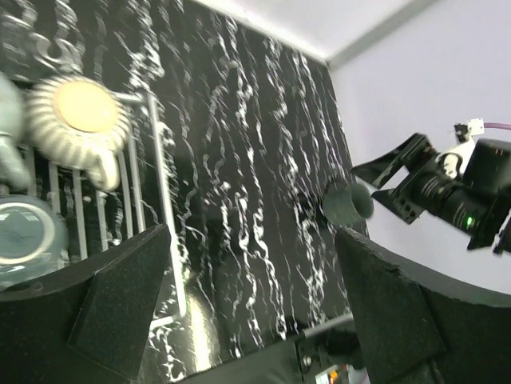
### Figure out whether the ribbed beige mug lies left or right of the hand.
left

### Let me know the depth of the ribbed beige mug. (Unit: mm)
317 mm

